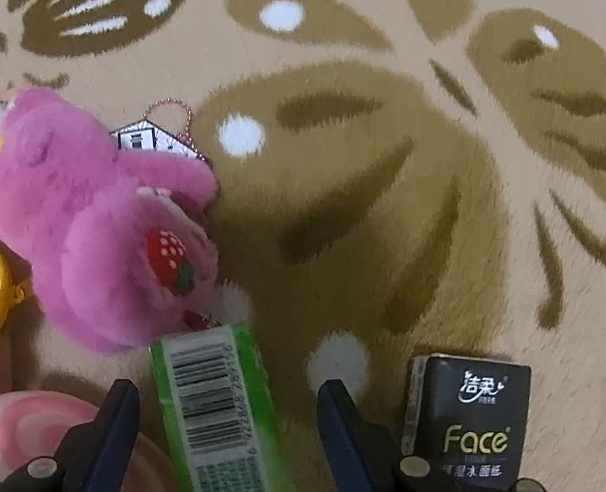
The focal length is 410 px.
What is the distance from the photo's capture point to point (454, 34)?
206 millimetres

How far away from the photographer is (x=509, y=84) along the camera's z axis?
19.6 cm

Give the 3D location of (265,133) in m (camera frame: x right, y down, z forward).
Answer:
(-0.015, -0.050, 0.174)

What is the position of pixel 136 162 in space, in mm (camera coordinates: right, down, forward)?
(-55, -30, 128)

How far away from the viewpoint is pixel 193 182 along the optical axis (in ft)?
0.467

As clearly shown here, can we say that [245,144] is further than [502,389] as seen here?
Yes

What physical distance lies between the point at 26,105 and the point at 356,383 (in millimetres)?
166

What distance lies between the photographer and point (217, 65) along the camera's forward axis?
185 millimetres

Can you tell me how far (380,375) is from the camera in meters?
0.146

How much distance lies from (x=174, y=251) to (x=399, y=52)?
0.536 feet

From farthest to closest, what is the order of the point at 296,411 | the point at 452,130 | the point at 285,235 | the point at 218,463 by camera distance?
1. the point at 452,130
2. the point at 285,235
3. the point at 296,411
4. the point at 218,463

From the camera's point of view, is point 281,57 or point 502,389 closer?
point 502,389

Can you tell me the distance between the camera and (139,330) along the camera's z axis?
0.111 meters

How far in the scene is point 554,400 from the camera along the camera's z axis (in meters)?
0.143

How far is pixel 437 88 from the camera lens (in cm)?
19.0

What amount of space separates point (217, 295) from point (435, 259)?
8.8cm

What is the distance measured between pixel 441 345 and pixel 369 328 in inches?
1.19

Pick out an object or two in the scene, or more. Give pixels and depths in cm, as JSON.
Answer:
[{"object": "green pack", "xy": [226, 461], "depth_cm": 8.5}, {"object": "pink plush", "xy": [104, 243], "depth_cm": 10.5}]
